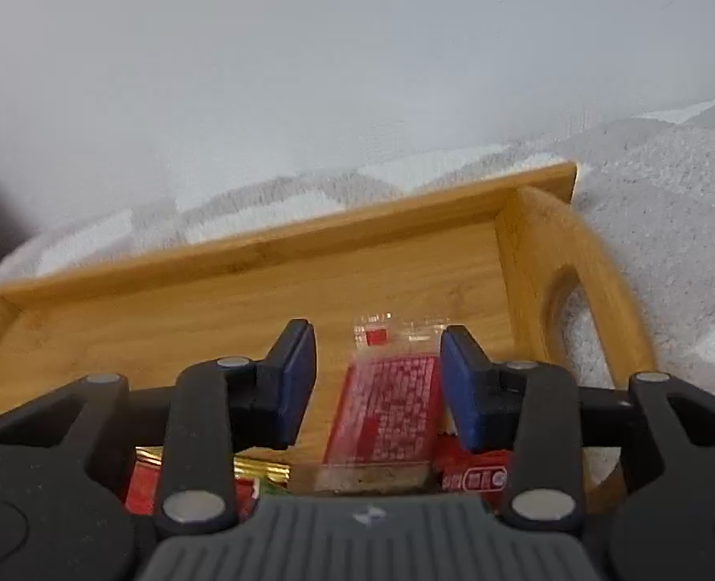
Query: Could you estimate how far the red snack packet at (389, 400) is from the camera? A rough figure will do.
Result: 19 centimeters.
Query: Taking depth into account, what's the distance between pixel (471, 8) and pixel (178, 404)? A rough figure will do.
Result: 37 centimeters.
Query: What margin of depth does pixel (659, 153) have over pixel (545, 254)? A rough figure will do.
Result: 10 centimeters.
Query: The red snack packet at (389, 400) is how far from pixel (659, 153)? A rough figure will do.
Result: 23 centimeters.
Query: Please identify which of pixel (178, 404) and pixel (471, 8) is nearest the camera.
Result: Pixel (178, 404).
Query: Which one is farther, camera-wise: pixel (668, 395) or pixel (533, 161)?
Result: Pixel (533, 161).
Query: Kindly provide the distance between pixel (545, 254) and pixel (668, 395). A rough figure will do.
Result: 13 centimeters.
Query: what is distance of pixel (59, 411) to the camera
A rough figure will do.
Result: 8 centimeters.
